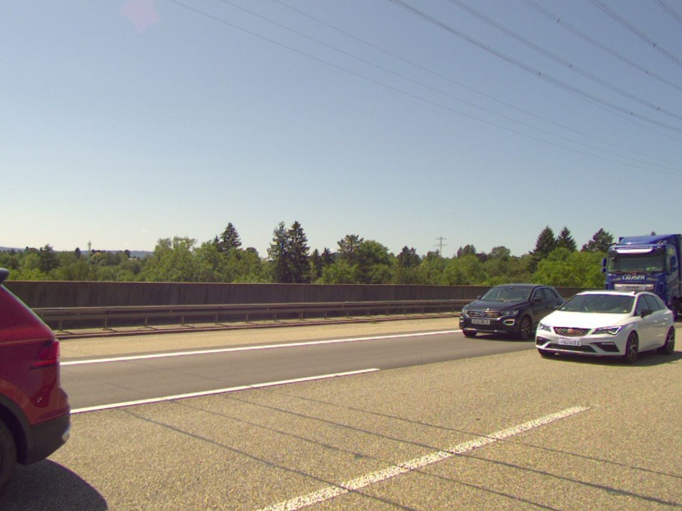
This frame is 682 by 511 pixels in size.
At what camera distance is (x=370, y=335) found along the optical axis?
1719cm

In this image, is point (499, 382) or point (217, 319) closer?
point (499, 382)

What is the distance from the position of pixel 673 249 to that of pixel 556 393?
949 inches

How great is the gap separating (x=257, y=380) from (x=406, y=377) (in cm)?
246

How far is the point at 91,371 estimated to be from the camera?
9.19 m

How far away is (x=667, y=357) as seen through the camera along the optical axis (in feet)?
45.2

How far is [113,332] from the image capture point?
15.3 meters

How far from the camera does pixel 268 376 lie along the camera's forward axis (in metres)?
9.28

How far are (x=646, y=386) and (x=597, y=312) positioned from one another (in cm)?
382

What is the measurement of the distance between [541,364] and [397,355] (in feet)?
8.72

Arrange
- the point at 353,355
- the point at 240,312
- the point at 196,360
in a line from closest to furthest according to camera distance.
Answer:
the point at 196,360 < the point at 353,355 < the point at 240,312

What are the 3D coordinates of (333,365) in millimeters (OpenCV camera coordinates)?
(-161, 1906, 10743)

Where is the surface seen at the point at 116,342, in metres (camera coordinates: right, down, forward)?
(-5.42, 2.03, 13.73)

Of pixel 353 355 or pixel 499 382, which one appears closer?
pixel 499 382

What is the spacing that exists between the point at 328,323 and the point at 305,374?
12061mm

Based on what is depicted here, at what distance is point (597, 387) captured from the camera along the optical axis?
9373 millimetres

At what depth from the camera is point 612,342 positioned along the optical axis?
1256cm

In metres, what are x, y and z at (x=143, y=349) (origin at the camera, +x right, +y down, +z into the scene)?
(-4.24, 1.96, 12.31)

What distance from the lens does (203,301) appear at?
19639 mm

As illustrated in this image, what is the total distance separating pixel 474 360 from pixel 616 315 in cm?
311

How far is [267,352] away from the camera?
12.3m

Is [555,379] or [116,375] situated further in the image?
[555,379]

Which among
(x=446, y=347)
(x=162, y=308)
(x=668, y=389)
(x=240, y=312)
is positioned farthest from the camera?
(x=240, y=312)
